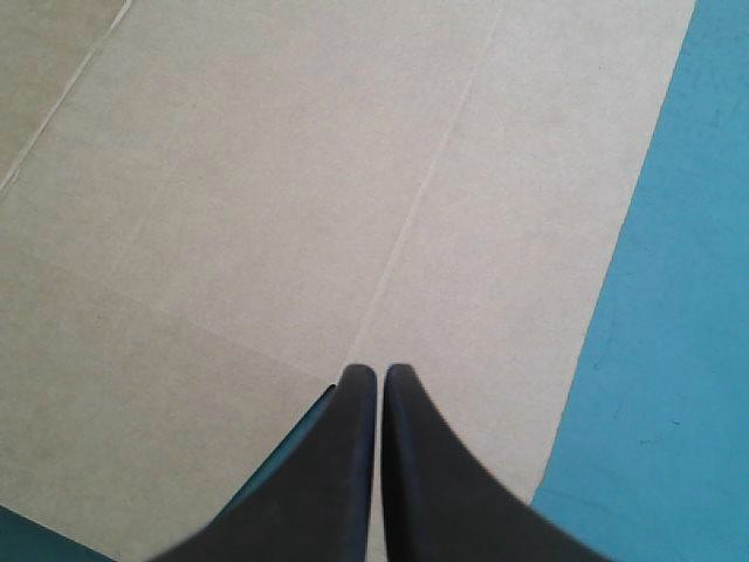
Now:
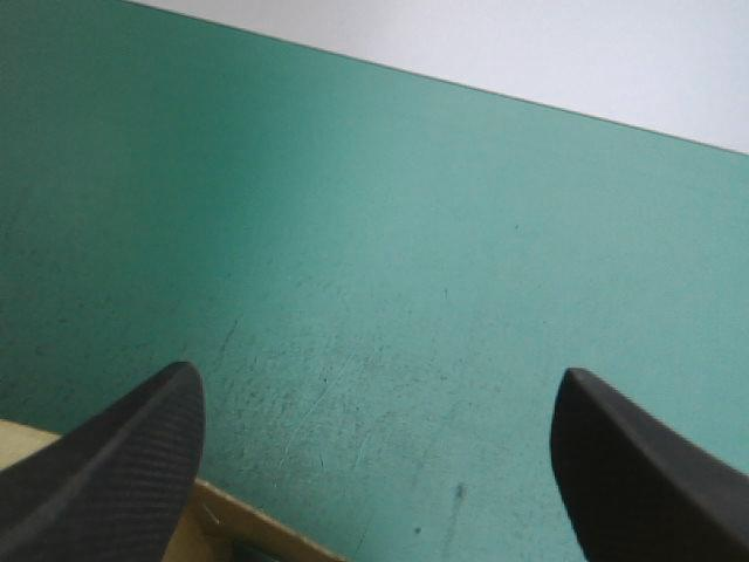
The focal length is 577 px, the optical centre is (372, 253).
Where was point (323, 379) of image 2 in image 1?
out of view
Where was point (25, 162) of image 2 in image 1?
out of view
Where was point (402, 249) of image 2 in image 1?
out of view
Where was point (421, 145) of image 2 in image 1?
out of view
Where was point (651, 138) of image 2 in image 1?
out of view
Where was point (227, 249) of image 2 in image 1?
out of view
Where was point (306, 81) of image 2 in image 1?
out of view
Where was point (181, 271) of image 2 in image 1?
out of view
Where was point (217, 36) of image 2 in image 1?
out of view
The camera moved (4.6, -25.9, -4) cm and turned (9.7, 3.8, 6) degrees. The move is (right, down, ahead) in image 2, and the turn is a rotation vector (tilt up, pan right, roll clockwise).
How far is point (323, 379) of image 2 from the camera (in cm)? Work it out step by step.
Same point in image 1: out of view, so can't triangulate
Depth ~ 42.2 cm
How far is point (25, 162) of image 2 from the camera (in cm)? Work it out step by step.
Same point in image 1: out of view, so can't triangulate
Depth ~ 48.4 cm
